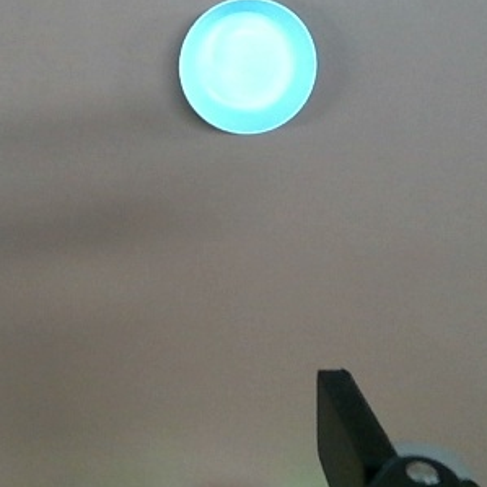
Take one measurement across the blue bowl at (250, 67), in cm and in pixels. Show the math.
Physical span ≈ 12.6 cm
Edge pixels: (178, 65), (316, 65)
Span in pixels = 316 − 178 = 138 px
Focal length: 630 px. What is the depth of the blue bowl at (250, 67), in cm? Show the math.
Distance from the camera = focal length × physical span ÷ span in pixels = 630 × 12.6 ÷ 138 = 57.5 cm
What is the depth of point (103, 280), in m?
0.66
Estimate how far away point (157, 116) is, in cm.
61.2
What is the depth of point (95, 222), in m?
0.64
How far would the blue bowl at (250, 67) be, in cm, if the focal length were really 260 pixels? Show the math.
Distance from the camera = focal length × physical span ÷ span in pixels = 260 × 12.6 ÷ 138 = 23.7 cm
